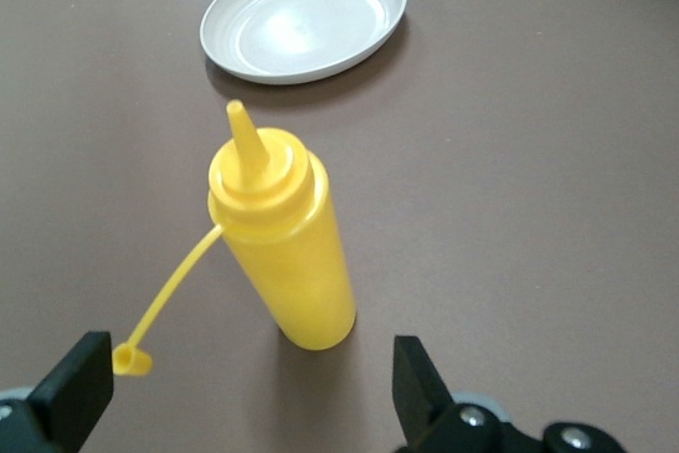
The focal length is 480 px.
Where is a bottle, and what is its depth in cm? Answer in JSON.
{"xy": [269, 202], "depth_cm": 16.5}
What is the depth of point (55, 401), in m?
0.11
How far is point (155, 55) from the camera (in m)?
0.50
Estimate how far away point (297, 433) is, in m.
0.25
